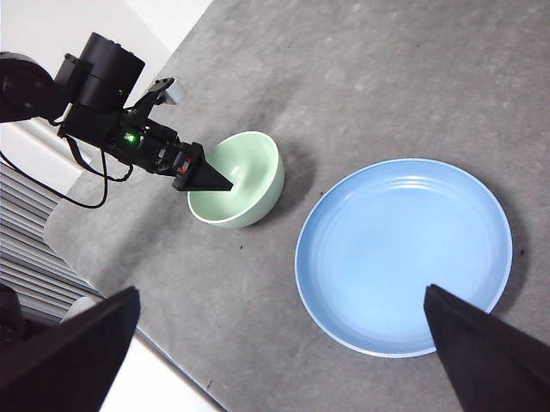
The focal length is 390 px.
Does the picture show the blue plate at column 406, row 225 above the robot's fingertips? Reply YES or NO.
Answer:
YES
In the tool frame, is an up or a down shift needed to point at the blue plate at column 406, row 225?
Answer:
Down
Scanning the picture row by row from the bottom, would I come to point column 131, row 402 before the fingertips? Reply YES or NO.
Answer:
YES
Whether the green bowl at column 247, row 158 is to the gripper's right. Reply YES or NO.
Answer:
NO
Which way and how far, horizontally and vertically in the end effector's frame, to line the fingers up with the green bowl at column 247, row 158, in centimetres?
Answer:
4.8 centimetres left, then 6.2 centimetres down
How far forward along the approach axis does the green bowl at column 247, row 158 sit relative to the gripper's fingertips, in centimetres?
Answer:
41.9 centimetres
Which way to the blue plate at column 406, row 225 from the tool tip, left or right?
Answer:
Right
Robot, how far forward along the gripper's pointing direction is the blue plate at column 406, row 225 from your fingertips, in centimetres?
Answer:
24.9 centimetres
